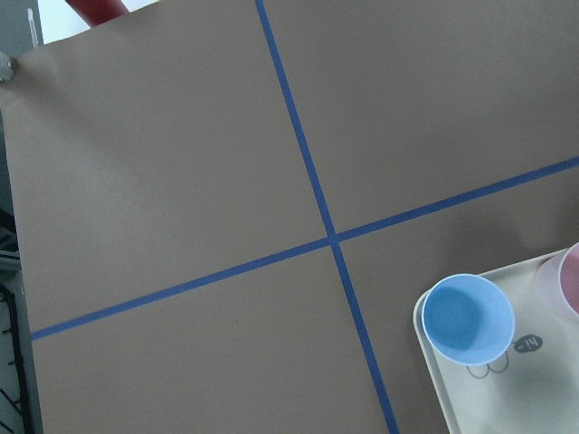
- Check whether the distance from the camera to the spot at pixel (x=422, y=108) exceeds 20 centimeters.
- yes
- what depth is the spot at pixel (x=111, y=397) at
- 49.1 centimeters
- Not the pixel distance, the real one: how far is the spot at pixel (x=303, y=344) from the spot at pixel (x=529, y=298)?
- 24.2 centimeters
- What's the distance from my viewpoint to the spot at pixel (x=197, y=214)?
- 52.0 centimeters
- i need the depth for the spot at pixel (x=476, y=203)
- 46.5 centimeters
